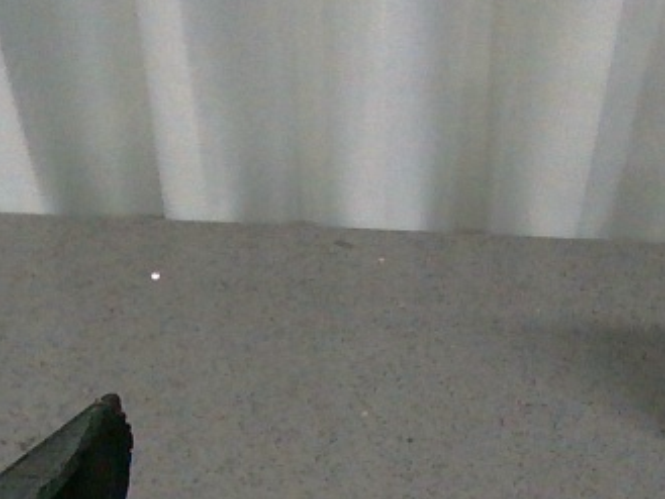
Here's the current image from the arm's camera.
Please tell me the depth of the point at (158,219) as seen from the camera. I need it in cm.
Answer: 65.5
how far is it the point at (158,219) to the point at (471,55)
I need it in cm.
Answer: 27.6
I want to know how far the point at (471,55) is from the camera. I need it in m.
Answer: 0.578
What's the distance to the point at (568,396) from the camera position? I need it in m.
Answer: 0.471
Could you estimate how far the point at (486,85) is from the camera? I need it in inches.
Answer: 23.4
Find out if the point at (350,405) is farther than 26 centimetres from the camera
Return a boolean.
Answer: true
